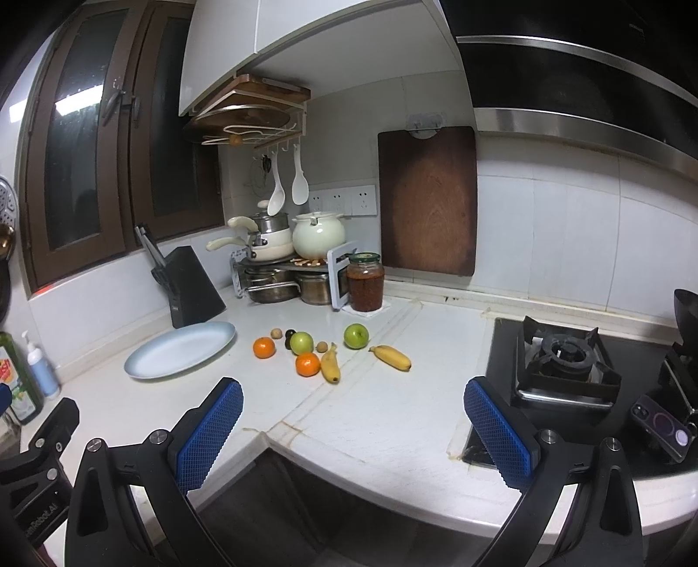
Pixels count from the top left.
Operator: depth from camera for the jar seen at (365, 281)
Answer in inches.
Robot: About 26.7 inches.
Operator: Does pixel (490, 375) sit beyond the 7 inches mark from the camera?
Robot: Yes.
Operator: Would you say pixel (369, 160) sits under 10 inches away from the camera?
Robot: No.
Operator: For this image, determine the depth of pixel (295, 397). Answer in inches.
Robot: About 16.6 inches.
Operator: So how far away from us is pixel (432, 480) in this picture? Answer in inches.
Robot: About 10.2 inches.
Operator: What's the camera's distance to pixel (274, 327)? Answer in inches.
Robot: About 26.5 inches.
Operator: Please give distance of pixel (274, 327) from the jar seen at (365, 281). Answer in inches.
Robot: About 10.2 inches.
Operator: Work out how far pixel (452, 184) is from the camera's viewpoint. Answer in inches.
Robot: About 23.3 inches.
